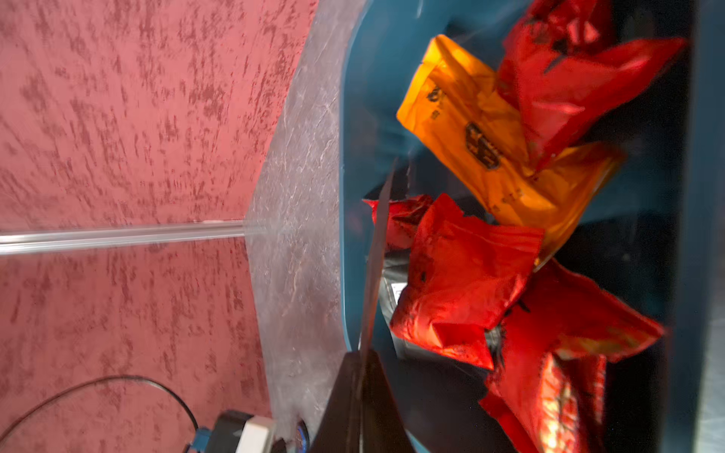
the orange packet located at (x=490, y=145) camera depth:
13.4 centimeters
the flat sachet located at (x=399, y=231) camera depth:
16.0 centimeters
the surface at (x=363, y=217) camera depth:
19.7 centimeters
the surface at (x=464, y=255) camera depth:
11.9 centimeters
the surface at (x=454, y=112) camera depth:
14.9 centimeters
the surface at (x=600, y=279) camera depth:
12.2 centimeters
